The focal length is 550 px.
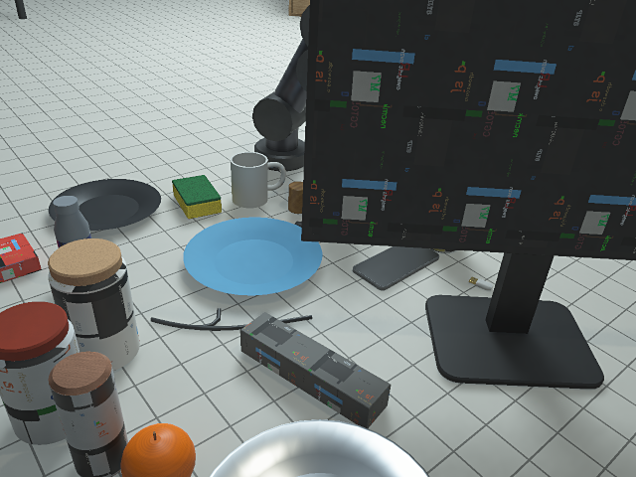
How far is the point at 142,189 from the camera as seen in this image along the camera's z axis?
1.051 m

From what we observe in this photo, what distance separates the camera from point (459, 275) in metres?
0.888

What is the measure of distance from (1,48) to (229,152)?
1.070 metres

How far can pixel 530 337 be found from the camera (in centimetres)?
75.6

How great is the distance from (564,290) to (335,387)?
0.452 m

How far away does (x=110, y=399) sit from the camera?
524 millimetres

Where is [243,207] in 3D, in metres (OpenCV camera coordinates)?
(-0.137, -0.058, 1.037)

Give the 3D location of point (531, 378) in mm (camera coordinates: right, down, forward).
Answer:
(272, 178, 692)

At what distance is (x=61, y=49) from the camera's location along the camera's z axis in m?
1.837

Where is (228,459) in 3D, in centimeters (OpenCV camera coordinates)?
(-9.1, 22.4, 56.5)

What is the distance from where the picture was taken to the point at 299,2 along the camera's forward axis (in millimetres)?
2450

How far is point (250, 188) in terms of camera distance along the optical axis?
1.015m

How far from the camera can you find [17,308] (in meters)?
0.572

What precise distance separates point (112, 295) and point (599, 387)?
61.2cm

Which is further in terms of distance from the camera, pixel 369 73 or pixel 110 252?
pixel 110 252

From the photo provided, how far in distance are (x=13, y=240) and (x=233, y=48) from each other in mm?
1310

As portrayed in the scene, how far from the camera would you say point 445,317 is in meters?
0.784

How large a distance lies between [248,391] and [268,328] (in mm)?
81

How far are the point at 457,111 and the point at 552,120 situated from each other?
10.4cm
